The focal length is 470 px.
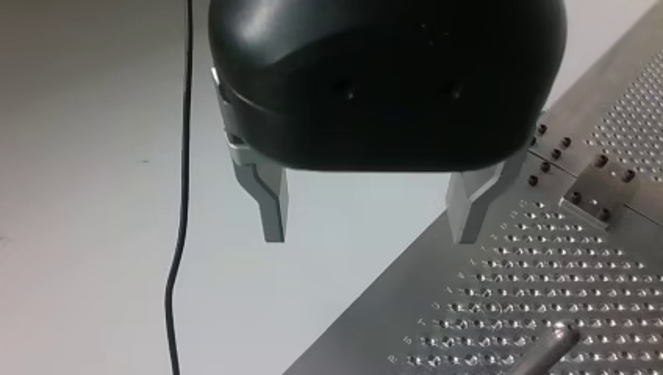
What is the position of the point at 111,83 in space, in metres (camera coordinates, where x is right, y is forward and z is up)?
(-0.246, 0.523, 0.130)

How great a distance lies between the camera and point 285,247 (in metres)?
0.400

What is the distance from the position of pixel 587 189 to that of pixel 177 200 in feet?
1.312

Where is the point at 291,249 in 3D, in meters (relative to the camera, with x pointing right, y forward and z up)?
(-0.038, 0.399, -0.040)

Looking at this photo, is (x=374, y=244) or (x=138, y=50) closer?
(x=374, y=244)

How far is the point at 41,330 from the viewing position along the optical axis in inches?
13.01

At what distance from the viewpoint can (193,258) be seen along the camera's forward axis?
15.06 inches

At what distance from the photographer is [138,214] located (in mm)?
407

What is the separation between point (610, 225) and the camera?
46.1 cm

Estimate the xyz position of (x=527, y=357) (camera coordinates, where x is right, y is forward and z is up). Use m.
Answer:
(0.086, 0.216, -0.070)

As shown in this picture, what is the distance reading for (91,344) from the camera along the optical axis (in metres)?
0.328

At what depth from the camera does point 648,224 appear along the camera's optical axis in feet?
1.537

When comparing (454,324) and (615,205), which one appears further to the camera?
(615,205)

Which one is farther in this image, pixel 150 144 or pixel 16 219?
pixel 150 144

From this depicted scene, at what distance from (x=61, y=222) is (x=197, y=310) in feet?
0.474

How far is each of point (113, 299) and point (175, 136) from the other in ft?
0.609

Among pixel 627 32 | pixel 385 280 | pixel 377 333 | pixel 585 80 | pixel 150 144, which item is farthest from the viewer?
pixel 627 32

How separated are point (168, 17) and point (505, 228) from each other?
500 mm

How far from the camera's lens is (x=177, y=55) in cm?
57.3

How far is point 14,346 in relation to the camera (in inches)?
12.61

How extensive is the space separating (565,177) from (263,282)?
0.335m

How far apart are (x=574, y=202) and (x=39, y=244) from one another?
47.8 centimetres

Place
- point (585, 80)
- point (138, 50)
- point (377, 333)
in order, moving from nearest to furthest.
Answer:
point (377, 333)
point (138, 50)
point (585, 80)
